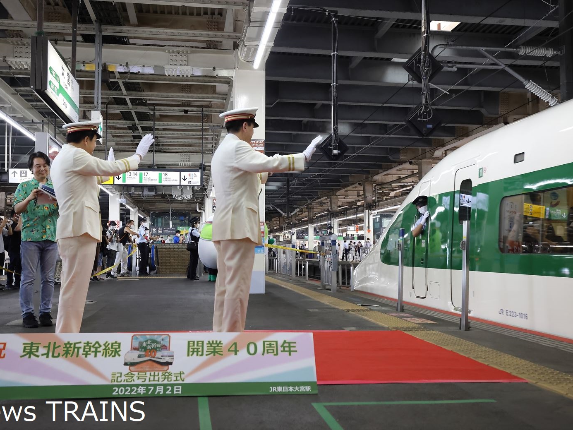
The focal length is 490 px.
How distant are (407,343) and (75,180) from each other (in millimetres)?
3102

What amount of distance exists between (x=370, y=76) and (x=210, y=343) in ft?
37.7

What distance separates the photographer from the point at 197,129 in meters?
17.9

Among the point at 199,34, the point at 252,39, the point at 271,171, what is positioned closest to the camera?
the point at 271,171

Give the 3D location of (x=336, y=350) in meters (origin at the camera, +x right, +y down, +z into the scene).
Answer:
(0.42, 1.12, 4.09)

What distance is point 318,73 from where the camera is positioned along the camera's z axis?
12.8 metres

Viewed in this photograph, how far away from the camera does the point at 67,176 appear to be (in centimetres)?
356

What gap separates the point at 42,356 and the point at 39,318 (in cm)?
338

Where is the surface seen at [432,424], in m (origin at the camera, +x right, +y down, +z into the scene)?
(0.73, 1.05, 2.48)

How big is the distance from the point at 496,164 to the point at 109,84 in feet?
37.5

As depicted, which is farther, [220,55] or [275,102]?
[275,102]

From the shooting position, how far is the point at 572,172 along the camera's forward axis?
4.83m

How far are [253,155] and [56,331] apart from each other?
1.94 meters

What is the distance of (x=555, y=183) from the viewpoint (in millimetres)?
5069

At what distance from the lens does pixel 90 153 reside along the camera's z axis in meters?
3.81

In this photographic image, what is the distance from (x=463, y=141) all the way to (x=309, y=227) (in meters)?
28.2

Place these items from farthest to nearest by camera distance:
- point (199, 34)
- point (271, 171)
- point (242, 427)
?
point (199, 34) > point (271, 171) > point (242, 427)

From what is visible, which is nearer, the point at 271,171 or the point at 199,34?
the point at 271,171

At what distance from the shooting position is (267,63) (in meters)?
12.4

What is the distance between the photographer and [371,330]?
5234mm

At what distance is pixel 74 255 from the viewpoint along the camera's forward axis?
354 cm

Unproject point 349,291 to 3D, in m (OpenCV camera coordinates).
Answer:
(1.48, 1.80, 11.51)

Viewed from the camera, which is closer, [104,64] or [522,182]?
[522,182]
